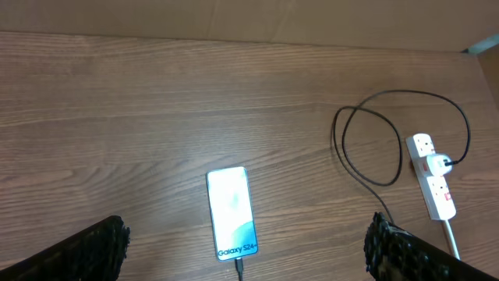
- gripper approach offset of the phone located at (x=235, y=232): 11 inches.
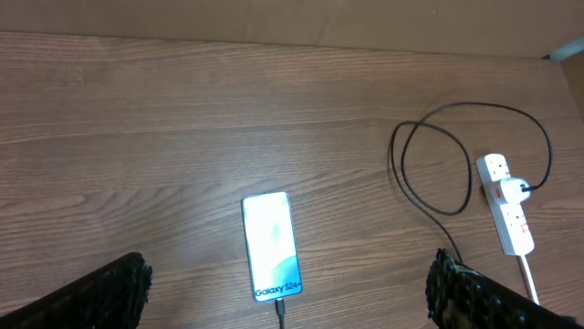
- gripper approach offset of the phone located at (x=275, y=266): 11 inches.
